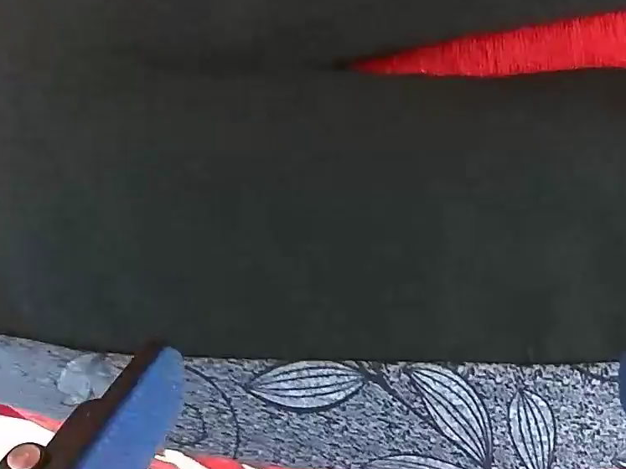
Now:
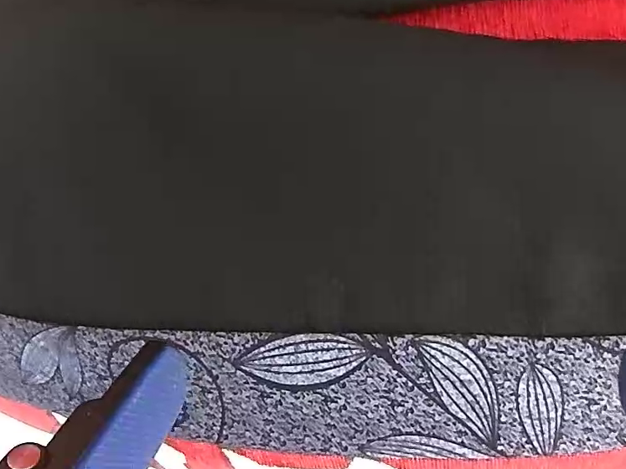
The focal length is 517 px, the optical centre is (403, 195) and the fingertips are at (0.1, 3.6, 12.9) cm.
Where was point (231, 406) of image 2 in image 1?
[245, 426]
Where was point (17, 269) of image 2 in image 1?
[53, 301]
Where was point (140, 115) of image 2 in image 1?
[157, 161]
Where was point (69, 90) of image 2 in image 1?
[94, 136]
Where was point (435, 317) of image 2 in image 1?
[425, 346]
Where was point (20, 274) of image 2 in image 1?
[56, 305]
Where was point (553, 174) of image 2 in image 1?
[533, 207]
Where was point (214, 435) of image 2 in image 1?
[231, 452]
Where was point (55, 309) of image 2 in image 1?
[87, 337]
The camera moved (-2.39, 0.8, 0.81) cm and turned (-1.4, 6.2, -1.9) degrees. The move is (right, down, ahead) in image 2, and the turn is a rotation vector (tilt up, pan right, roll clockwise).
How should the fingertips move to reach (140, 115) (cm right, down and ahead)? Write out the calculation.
In image 1: (157, 161)
Lens distortion: significant, but it mostly cancels in the depth
With the camera's turn undone = (157, 161) rotated by (1.4, -6.2, 1.9) degrees = (85, 136)
Shift in x = 85 − 140 = -55 px
Pixels from centre = 85 − 403 = -318 px
Depth = (focal length × move right − pixels from centre × move ahead) / shift = (517 × (-2.39) − (-318) × 0.81) / (-55) = (-1235.63 − (-257.58)) / (-55) = -978.05 / (-55) = 17.8 cm
Right of the camera ≈ -10.1 cm
Down from the camera ≈ -3.1 cm
Offset = (right, down, depth) − fingertips = (-10.1, -3.1, 17.8) − (0.1, 3.6, 12.9) = (-10.2, -6.7, 4.9) cm
Would the fingertips close on that exact spot? no
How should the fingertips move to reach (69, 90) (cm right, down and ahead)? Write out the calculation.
In image 1: (94, 136)
Lens distortion: too large to triangulate
Depth ≈ 17.8 cm
Right of the camera ≈ -13.9 cm
Down from the camera ≈ -4.4 cm
Offset = (right, down, depth) − fingertips = (-13.9, -4.4, 17.8) − (0.1, 3.6, 12.9) = (-14.0, -8.0, 4.9) cm
Would the fingertips close on that exact spot? no
